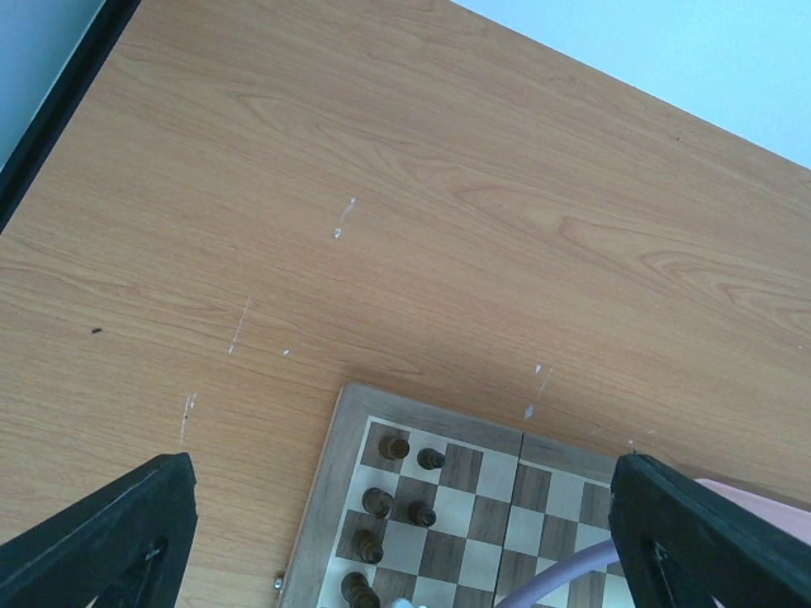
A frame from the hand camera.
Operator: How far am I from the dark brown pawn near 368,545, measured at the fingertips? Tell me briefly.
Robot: About 249 mm.
